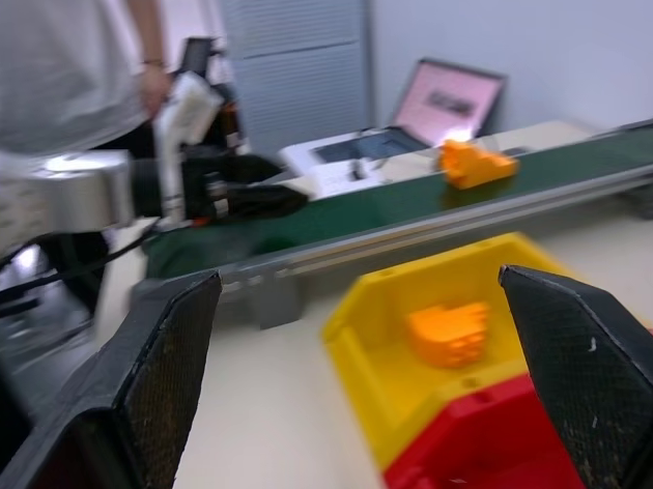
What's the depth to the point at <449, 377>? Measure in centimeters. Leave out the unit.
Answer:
30.4
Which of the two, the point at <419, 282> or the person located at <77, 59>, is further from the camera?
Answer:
person located at <77, 59>
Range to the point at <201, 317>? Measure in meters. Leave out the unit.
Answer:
0.087
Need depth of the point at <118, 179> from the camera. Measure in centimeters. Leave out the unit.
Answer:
29.7
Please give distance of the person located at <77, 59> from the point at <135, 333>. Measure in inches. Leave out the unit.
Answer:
38.7
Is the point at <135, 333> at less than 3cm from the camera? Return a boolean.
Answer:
False
